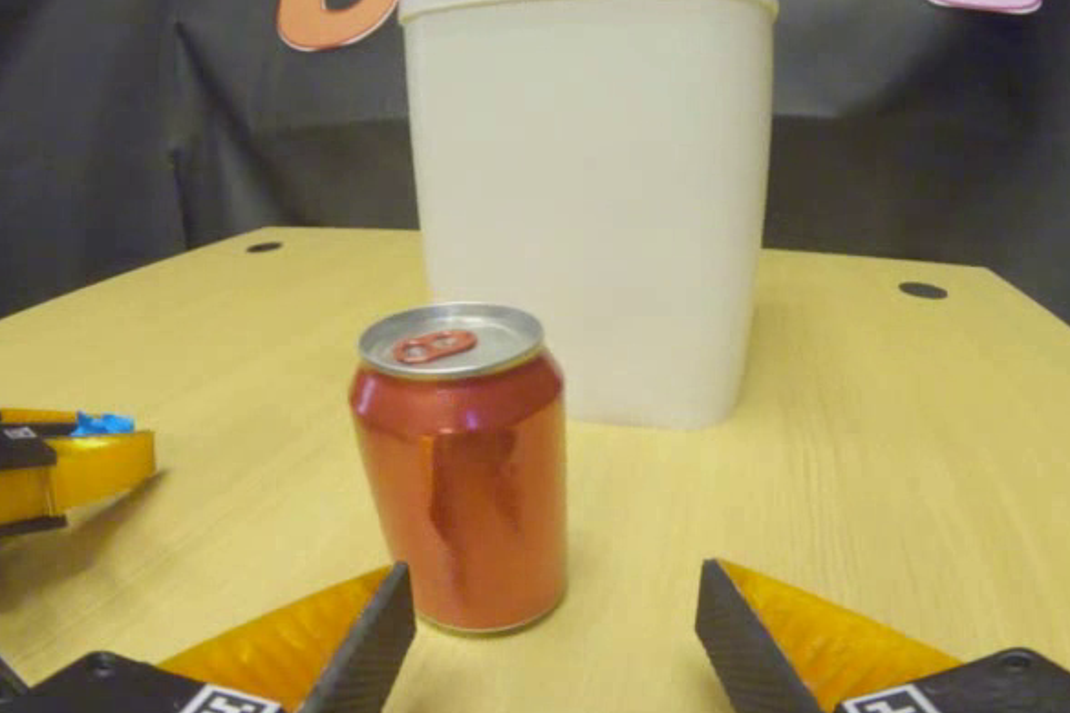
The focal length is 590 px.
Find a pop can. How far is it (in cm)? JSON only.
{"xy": [460, 377], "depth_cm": 15.3}
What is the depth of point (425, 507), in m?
0.16
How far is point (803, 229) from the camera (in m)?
0.69
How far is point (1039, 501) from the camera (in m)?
0.21
